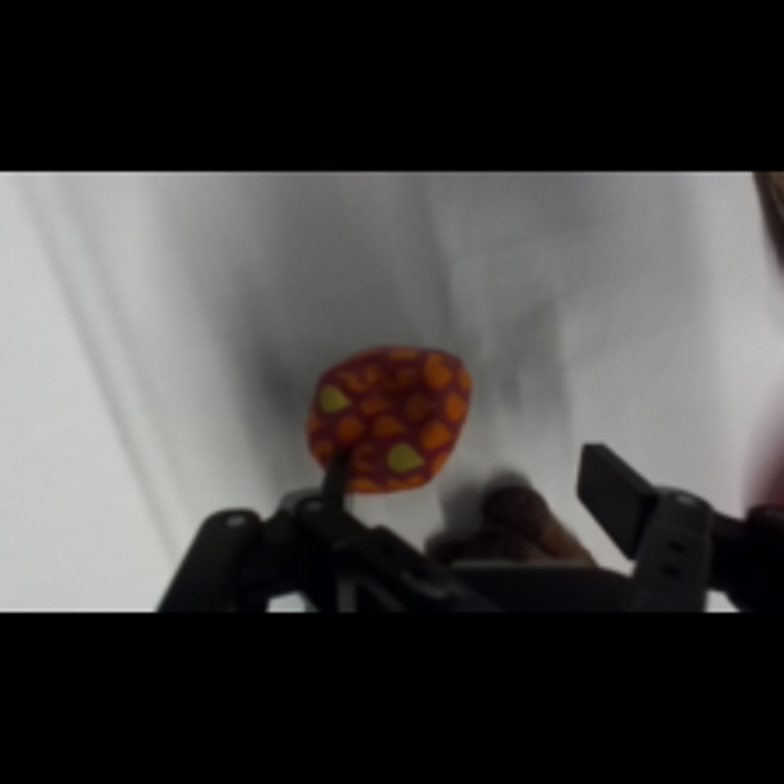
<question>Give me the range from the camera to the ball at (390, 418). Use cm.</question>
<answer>About 15.9 cm.</answer>
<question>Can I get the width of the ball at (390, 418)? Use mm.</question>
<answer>Around 59 mm, I'd say.</answer>
